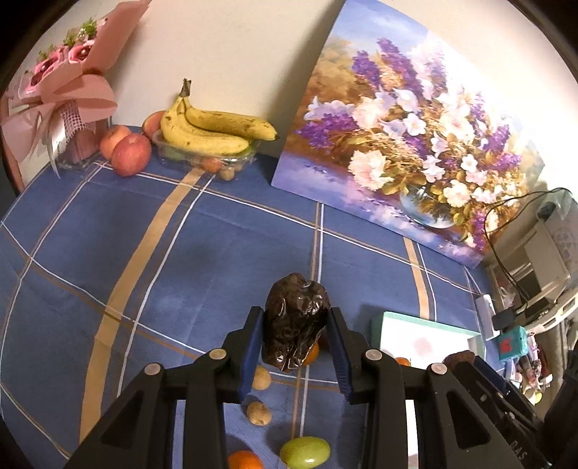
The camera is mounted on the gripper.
| camera depth of the flower painting @ (x=408, y=144) | 30.4 centimetres |
| more distant of the blue tablecloth @ (x=108, y=253) / the spot at (x=308, y=204) | The spot at (x=308, y=204) |
| distance from camera to the spot at (x=388, y=286) | 33.0 centimetres |
| sensor-to-spot at (x=197, y=278) distance | 24.4 centimetres |
| camera-nearest of the spot at (x=331, y=157) and the spot at (x=136, y=205) | The spot at (x=136, y=205) |
| the spot at (x=352, y=136) vs the spot at (x=387, y=239) nearer | The spot at (x=352, y=136) |
